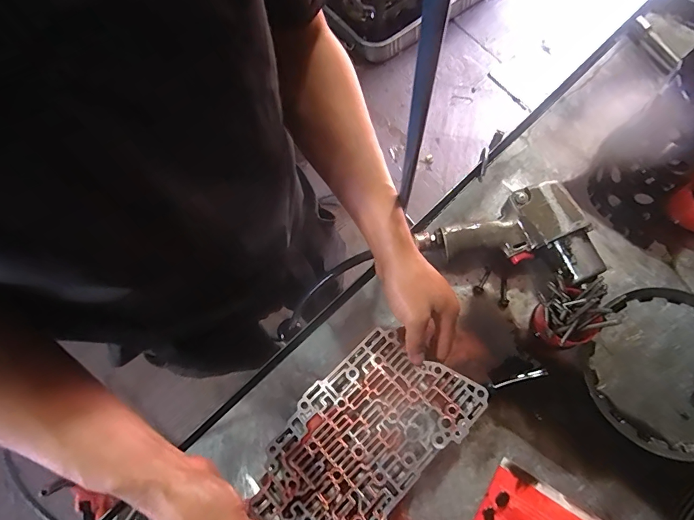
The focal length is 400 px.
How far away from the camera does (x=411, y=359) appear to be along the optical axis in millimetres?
415

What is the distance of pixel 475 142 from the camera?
153.0 centimetres

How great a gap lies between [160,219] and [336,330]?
0.906 feet

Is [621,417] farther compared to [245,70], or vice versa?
[621,417]

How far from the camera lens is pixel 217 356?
0.61 m

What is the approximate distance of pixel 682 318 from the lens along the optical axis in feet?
1.56

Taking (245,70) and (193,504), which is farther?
(193,504)

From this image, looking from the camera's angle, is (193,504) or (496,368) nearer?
(193,504)

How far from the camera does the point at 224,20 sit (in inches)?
9.25

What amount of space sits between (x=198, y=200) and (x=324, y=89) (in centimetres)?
17.5

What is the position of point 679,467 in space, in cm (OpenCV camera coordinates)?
(37.4, 23.3, 43.0)

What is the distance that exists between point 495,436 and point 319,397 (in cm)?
21.6

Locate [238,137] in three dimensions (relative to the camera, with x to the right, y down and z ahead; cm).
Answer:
(-7.9, -9.0, 30.4)

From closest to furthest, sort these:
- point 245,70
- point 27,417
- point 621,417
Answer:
point 245,70 < point 27,417 < point 621,417

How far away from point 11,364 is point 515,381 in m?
0.50

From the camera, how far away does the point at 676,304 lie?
18.95 inches

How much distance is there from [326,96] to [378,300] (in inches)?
9.91

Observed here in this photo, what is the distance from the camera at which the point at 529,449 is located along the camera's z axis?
1.491ft

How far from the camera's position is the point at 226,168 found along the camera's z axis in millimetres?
309

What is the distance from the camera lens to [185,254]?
321 mm

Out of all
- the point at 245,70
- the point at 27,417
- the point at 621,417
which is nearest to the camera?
the point at 245,70

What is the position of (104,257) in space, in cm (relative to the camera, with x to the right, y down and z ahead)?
(-15.6, -0.2, 27.3)

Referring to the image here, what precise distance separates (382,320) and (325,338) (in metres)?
0.07
